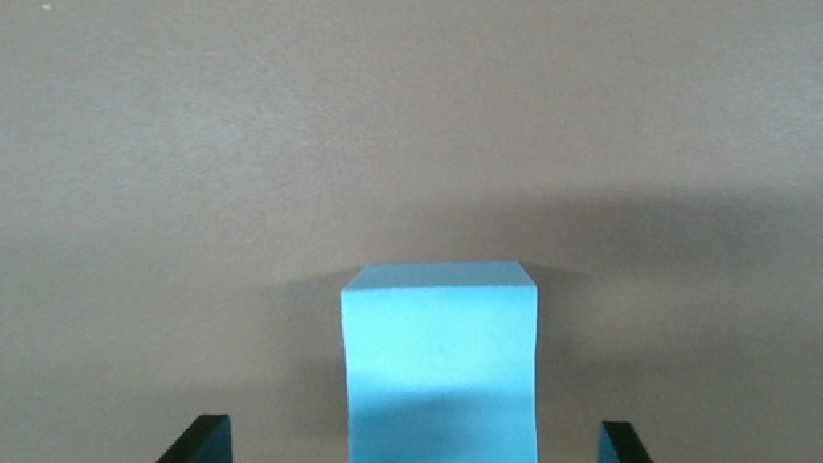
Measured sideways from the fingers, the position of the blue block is 0.7 cm to the right.
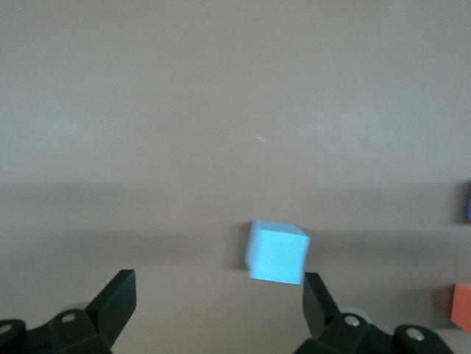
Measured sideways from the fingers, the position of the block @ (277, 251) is 5.5 cm to the right.
